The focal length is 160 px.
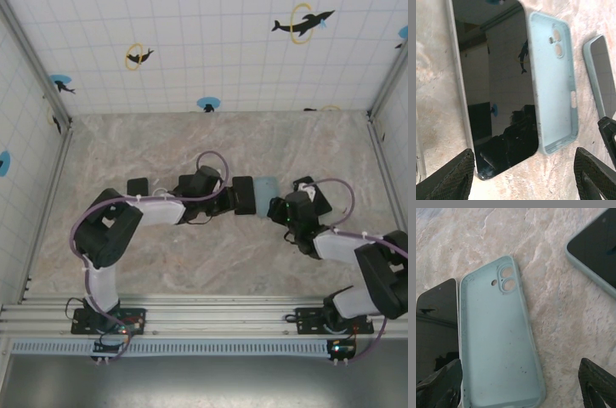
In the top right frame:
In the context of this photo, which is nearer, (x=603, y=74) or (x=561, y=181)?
(x=561, y=181)

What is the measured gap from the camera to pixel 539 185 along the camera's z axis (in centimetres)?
17.4

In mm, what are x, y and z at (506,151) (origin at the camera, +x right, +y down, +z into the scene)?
(-8, 42, 136)

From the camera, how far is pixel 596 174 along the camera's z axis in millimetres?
67

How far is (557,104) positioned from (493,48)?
0.346 feet

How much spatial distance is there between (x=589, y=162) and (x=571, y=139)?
0.466ft

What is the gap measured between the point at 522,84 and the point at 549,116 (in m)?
0.06

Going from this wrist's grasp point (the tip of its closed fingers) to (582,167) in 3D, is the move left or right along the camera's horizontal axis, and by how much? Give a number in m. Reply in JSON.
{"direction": "right", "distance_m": 0.029}

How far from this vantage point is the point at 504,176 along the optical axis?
144 mm

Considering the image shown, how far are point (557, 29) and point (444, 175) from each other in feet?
0.65

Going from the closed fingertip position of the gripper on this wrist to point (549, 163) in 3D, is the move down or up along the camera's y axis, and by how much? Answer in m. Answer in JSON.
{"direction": "down", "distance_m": 0.039}

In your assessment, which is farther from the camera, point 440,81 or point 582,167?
point 440,81

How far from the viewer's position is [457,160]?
0.08 m

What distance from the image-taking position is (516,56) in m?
0.14

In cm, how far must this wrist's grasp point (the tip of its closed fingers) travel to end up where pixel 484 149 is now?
4.0

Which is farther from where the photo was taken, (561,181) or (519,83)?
(561,181)

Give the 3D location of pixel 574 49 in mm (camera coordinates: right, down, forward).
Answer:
(85, -72, 231)

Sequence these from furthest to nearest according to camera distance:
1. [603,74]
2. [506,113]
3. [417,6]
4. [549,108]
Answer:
[603,74] → [549,108] → [506,113] → [417,6]

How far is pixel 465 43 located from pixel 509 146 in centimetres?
8.7

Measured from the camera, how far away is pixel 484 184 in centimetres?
13.1

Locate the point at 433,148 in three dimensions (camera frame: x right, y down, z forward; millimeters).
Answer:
(-54, 32, 108)

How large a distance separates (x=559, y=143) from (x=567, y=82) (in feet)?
0.25

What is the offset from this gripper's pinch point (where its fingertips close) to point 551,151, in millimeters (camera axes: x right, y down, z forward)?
(35, 24, 87)

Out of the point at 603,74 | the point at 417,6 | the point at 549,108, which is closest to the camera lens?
the point at 417,6

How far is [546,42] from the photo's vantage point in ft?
0.60

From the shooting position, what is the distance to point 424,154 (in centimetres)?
10.4

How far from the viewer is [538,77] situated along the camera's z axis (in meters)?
0.17
